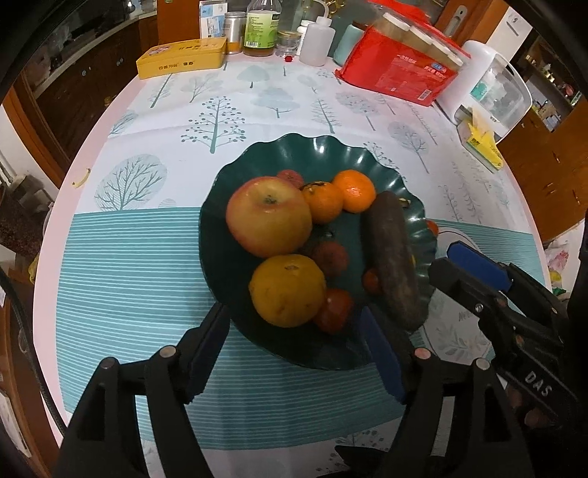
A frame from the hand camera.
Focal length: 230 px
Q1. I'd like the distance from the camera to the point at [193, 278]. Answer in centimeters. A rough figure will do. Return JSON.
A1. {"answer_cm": 18}

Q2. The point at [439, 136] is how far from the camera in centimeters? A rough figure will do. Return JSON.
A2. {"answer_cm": 38}

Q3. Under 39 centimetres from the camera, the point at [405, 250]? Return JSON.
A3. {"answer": true}

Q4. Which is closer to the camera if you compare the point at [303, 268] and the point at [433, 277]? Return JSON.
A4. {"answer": "point at [433, 277]"}

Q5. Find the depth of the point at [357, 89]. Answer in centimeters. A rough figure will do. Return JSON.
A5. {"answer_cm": 37}

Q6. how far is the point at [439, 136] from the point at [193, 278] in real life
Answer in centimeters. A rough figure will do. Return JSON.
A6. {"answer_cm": 54}

